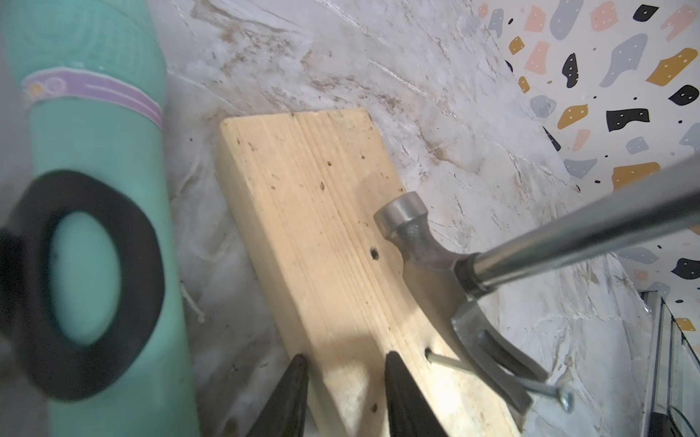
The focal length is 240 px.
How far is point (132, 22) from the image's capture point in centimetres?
9.1

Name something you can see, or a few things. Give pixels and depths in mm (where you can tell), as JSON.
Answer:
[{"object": "nail", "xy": [447, 361]}, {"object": "wooden block", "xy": [322, 212], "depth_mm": 109}]

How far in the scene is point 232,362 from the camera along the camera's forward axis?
106 millimetres

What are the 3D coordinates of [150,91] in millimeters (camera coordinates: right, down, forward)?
(-75, -49, 94)

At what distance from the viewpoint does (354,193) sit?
120 mm

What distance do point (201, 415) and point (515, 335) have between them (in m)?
0.220

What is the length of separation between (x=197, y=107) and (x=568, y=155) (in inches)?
20.89

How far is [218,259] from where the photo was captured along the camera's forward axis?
115 mm

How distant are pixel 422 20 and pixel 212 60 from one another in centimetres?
25.8

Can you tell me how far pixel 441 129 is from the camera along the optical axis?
23.8cm

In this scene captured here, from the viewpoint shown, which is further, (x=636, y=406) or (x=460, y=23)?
(x=460, y=23)

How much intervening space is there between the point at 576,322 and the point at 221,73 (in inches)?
14.56

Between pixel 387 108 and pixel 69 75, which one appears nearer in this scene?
pixel 69 75

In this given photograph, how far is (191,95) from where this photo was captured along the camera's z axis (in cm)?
13.2

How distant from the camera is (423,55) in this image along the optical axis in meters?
0.264

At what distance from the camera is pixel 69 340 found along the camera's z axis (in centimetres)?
6.0

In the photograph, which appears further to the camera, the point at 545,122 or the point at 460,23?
the point at 545,122

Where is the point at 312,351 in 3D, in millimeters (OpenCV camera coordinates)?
(-12, 41, 87)
